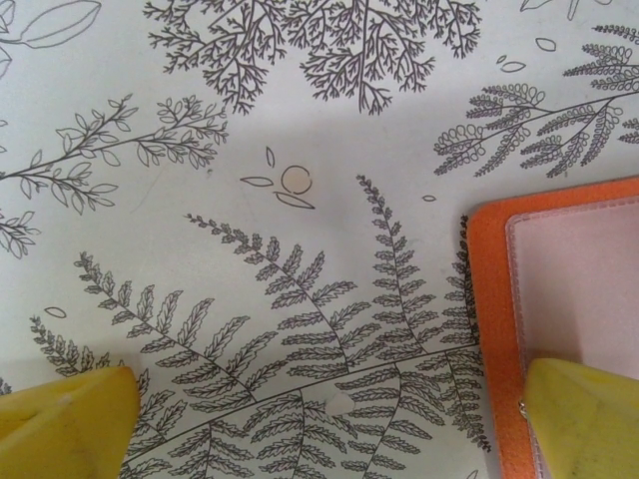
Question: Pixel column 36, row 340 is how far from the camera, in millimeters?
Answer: Approximately 96 mm

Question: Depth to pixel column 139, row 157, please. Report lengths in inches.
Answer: Approximately 3.7 in

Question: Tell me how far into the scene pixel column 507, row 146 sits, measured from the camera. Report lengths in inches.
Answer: Approximately 3.9 in

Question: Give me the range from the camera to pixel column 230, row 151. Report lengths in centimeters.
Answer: Approximately 9.6 cm

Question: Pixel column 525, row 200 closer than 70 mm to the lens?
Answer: No

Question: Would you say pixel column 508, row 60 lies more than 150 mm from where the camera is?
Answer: No

